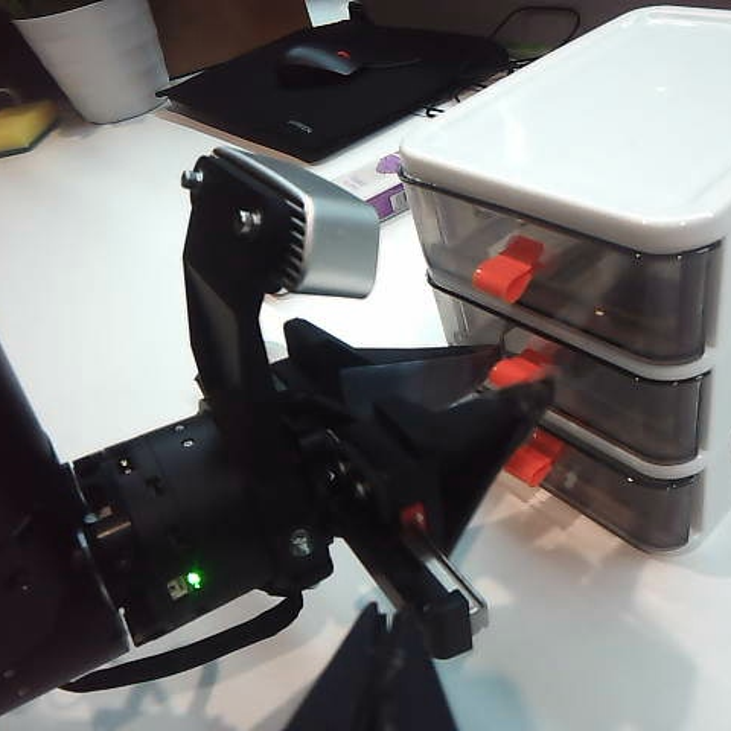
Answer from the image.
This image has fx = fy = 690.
<question>How far apart are the jaw tips and the drawer at pixel (635, 300)? In centimetres, please.</question>
<answer>14.6</answer>
